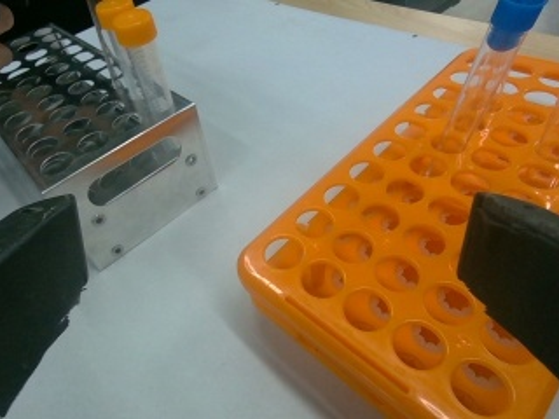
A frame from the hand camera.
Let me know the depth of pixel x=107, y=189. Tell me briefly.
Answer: Somewhere near 22.0cm.
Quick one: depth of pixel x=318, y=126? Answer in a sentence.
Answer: I'd estimate 32.0cm.
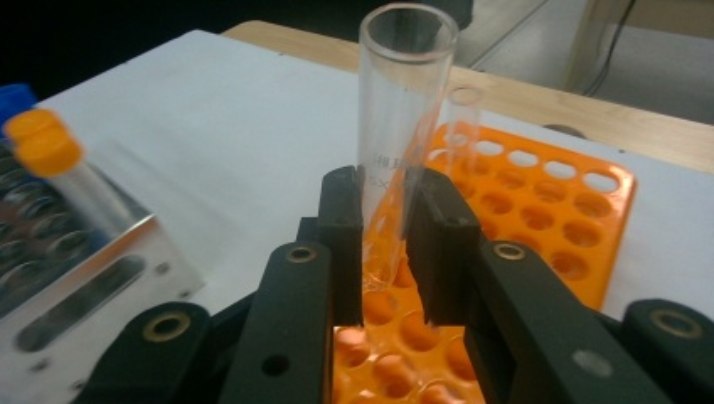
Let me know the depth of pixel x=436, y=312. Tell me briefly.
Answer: Somewhere near 8.4cm.
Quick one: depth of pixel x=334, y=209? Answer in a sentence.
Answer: I'd estimate 8.4cm.
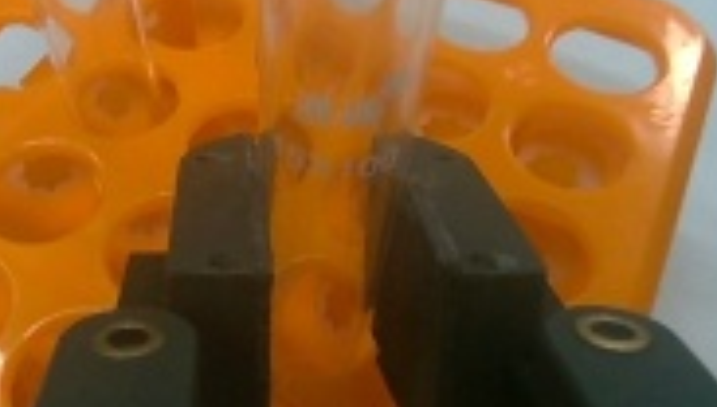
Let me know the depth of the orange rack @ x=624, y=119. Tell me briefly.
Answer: Somewhere near 14.1cm.
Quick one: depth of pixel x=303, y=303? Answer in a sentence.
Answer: I'd estimate 9.1cm.
